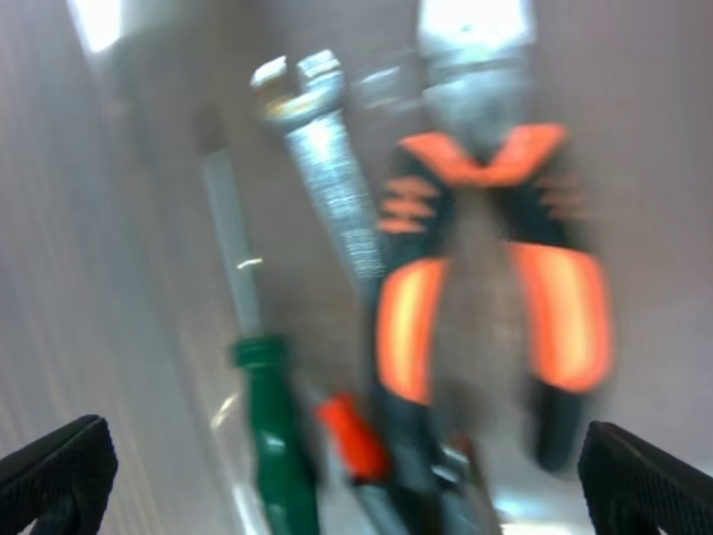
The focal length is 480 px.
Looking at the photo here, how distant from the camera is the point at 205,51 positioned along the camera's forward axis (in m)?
0.135

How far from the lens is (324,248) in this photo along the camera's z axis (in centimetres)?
14.4

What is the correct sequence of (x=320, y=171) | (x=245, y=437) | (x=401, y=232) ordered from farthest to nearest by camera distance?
(x=245, y=437)
(x=320, y=171)
(x=401, y=232)

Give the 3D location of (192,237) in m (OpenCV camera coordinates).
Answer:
(-0.051, -0.009, 0.149)

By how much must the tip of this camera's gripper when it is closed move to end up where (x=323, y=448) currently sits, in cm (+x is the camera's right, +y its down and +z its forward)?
(-0.9, 2.6, 6.5)

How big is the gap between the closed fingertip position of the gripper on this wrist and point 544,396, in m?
0.060

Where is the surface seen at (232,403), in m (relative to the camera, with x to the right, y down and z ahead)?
(-0.042, 0.046, 0.161)

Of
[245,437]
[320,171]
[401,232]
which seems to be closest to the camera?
[401,232]

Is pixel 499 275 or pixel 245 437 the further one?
pixel 245 437

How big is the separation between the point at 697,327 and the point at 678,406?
0.025 meters

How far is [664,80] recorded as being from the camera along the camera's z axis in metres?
0.123

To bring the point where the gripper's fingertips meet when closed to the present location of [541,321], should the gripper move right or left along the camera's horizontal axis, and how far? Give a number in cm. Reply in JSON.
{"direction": "right", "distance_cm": 5.0}

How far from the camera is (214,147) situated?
0.142 m

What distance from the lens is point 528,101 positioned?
128 millimetres

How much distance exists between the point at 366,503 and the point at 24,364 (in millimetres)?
130

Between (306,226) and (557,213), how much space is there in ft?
0.226

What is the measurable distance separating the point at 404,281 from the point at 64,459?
0.077 m

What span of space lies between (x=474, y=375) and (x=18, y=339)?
156 millimetres

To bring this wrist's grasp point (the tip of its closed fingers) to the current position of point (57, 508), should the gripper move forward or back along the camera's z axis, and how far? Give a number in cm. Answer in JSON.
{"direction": "back", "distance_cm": 1.7}

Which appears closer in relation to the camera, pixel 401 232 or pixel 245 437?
pixel 401 232

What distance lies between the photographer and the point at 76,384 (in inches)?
6.58

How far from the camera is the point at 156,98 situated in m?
0.140

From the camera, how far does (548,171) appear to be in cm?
11.8

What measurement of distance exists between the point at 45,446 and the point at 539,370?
0.111 m

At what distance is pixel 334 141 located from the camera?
0.137 meters

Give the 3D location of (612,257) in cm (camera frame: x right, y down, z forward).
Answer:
(7.1, -0.3, 13.5)

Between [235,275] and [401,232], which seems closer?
[401,232]
